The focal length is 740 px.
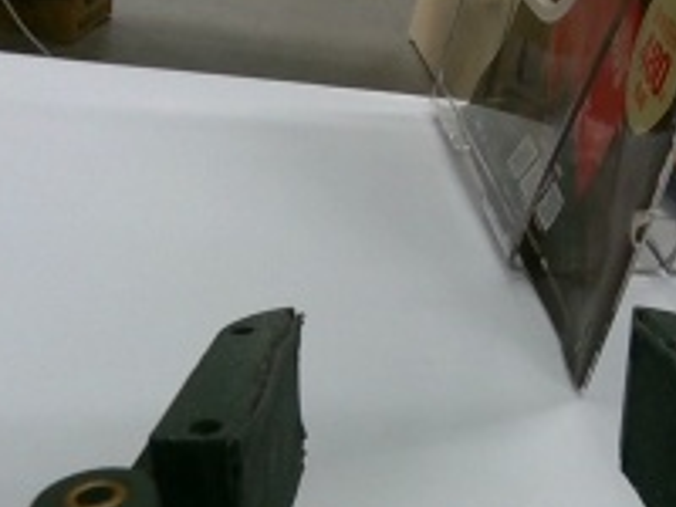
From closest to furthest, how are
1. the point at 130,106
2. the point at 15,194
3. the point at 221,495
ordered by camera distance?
the point at 221,495 → the point at 15,194 → the point at 130,106

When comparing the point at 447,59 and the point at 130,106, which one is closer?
the point at 130,106

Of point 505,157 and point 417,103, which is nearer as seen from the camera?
point 505,157

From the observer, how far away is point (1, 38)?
5.805 ft

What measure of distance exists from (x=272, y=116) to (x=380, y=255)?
11.8 cm

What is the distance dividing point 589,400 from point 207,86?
0.257m

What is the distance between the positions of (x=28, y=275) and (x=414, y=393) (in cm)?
14.1

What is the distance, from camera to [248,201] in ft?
1.073

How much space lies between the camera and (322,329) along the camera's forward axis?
270mm

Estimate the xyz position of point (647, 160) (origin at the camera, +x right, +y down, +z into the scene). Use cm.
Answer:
(9.7, -2.9, 22.4)

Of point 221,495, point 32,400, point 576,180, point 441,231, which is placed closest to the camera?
point 221,495

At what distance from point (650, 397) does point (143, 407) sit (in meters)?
0.172

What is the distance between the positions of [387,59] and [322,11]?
0.315 meters

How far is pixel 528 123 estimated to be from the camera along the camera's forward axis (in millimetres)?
313

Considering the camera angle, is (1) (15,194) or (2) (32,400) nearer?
(2) (32,400)

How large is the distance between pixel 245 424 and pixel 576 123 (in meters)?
0.237

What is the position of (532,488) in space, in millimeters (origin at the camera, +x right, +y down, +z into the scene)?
(63, 76, 226)

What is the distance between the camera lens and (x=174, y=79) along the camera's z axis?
1.314 ft

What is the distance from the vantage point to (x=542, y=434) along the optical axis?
0.804 ft

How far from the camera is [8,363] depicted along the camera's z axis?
0.234 meters

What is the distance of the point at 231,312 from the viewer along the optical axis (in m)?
0.269

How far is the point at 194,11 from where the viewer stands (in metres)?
2.122

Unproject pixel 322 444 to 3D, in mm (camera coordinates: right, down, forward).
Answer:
(-4, 60, 228)
